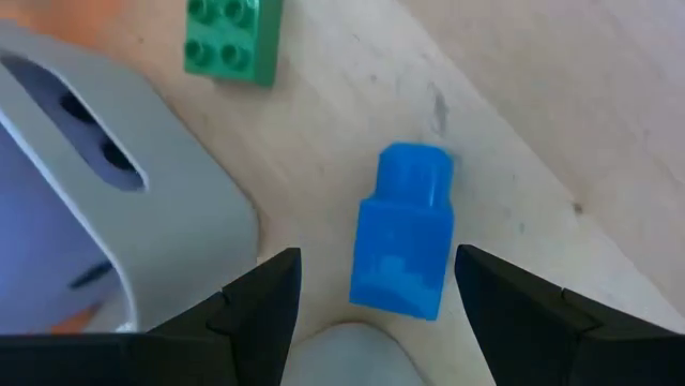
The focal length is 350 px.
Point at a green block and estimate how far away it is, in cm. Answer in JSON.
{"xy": [233, 26], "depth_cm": 13.1}
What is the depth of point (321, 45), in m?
0.143
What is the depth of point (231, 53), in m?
0.134
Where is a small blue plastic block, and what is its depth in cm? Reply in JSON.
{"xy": [405, 225], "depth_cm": 11.4}
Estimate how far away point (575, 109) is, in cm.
12.3
